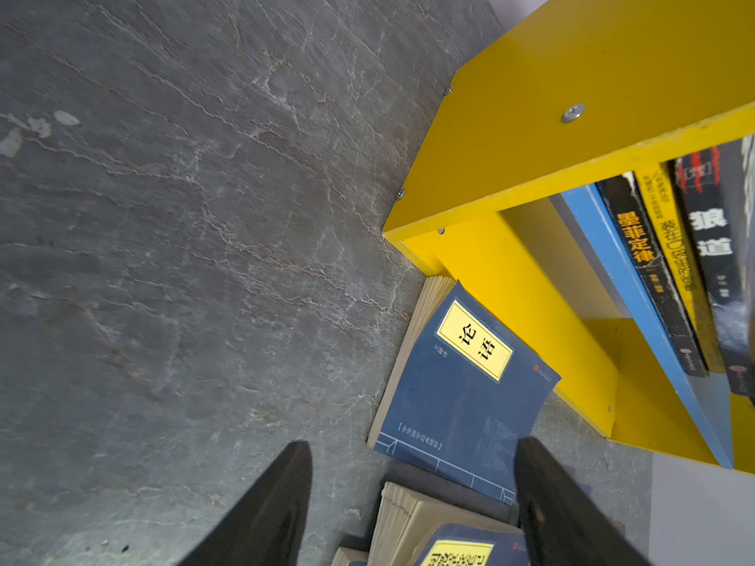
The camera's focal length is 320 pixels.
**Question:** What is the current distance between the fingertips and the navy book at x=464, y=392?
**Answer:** It's 18.8 centimetres.

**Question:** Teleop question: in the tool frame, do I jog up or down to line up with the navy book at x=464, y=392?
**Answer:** It's down.

